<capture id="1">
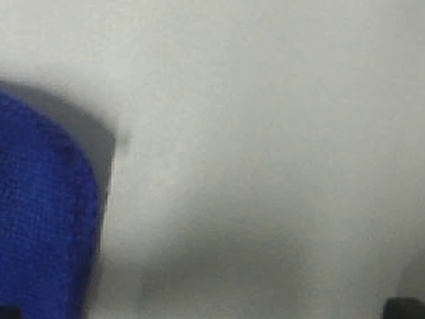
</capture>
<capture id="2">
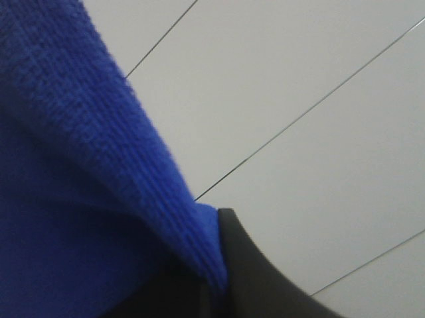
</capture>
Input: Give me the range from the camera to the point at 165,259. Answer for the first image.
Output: About 5 in from the camera.
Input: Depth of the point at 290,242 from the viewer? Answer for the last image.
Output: Somewhere near 23 in.
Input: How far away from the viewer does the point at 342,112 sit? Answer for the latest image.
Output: Somewhere near 20 in.
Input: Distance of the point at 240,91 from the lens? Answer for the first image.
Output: About 5 in.
